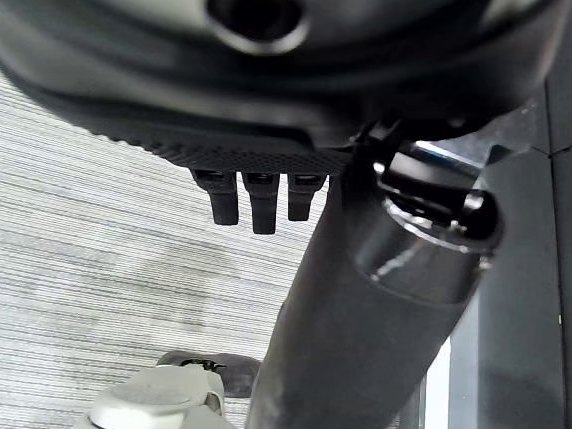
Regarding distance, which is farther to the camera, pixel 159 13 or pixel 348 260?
pixel 348 260

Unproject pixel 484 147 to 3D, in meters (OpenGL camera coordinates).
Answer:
(0.044, 0.015, -0.066)

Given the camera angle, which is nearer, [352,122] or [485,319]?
[352,122]

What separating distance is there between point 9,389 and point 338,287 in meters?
0.612

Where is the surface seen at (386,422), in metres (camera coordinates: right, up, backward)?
(0.030, -0.063, -0.088)

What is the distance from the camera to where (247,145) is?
7.0 cm

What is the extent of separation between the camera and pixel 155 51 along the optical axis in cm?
4.9

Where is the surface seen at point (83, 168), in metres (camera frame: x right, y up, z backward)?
(-0.341, 0.077, -0.534)

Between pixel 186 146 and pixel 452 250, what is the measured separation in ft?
0.209

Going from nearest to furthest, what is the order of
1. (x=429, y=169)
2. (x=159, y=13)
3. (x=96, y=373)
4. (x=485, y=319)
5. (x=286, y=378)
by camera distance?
(x=159, y=13) < (x=429, y=169) < (x=286, y=378) < (x=96, y=373) < (x=485, y=319)

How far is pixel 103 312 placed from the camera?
500 millimetres

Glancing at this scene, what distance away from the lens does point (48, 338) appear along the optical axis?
476 millimetres

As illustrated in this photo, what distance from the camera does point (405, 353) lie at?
0.248 feet

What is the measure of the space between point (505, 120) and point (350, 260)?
0.045 metres

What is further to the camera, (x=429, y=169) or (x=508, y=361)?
(x=508, y=361)

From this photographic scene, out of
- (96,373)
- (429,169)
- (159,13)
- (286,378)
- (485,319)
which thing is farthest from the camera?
(485,319)

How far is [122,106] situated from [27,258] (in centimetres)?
57.9

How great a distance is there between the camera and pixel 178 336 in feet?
1.700

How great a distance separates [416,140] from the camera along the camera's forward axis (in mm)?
67

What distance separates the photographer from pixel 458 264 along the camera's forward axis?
6.5cm

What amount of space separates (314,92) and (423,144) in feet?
0.096

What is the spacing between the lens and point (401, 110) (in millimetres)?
58

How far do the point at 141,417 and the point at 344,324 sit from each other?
223mm
